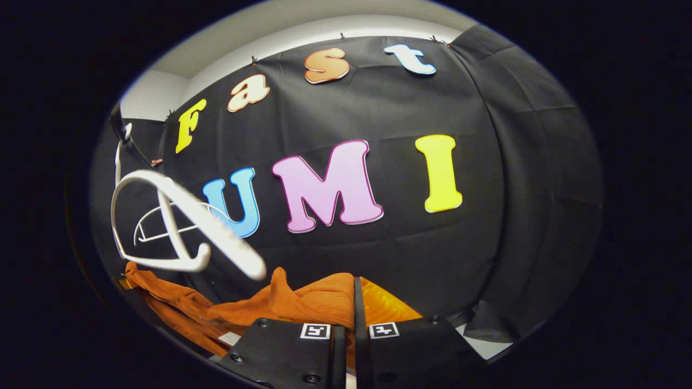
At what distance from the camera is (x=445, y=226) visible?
526 millimetres

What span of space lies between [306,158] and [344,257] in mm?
413

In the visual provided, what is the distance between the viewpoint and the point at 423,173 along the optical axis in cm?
52.2

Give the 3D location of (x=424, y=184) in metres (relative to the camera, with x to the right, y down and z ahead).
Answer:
(0.254, -0.055, 0.524)

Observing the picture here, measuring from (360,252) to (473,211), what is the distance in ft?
1.48

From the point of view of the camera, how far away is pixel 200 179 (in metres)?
0.59

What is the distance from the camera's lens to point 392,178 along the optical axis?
0.53 meters

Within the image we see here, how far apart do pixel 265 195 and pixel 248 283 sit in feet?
1.68

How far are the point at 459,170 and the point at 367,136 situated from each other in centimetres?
35.0

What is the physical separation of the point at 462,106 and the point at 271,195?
876mm

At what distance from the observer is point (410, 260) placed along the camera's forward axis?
55.3 centimetres

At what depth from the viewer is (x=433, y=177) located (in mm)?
515

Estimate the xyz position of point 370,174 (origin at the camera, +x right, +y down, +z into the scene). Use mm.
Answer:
(75, -88, 540)

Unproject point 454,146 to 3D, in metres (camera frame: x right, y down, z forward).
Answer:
(0.384, -0.215, 0.502)

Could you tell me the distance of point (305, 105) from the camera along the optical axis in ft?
1.80

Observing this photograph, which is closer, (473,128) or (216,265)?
(473,128)

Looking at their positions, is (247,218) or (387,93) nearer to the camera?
(387,93)

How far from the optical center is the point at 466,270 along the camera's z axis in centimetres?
54.8

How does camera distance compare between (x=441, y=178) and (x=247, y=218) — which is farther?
(x=247, y=218)

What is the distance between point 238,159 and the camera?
581mm

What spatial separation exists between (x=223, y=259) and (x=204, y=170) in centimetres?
48.7
